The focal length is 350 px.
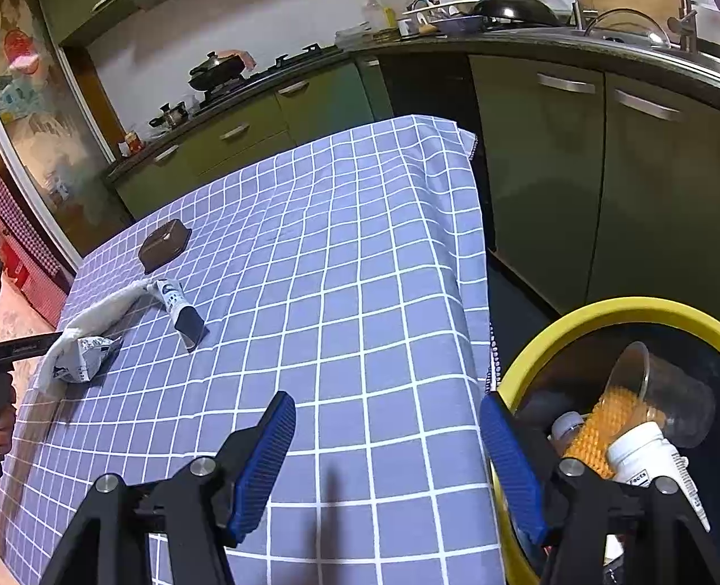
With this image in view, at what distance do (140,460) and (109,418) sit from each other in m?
0.073

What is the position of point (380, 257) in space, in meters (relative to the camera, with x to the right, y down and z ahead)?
(0.014, -0.025, 0.247)

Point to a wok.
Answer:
[514, 8]

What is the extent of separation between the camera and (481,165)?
924mm

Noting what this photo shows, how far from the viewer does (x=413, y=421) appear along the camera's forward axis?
0.501 ft

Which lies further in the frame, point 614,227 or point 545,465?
point 614,227

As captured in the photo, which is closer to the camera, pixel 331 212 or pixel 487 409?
pixel 487 409

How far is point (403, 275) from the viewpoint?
0.225m

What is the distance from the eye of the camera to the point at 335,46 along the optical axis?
167.8cm

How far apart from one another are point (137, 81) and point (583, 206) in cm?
219.2

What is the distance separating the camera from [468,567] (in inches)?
3.84

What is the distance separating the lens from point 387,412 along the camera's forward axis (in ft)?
0.526

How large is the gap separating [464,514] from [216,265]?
0.302 meters

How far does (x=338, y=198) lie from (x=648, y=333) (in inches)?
11.77

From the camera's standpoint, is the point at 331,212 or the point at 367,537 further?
the point at 331,212

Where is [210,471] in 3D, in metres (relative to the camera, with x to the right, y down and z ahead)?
(-0.038, 0.043, 0.072)

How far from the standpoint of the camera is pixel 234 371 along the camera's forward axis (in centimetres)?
21.3

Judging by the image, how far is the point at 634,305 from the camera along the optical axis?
19.4cm
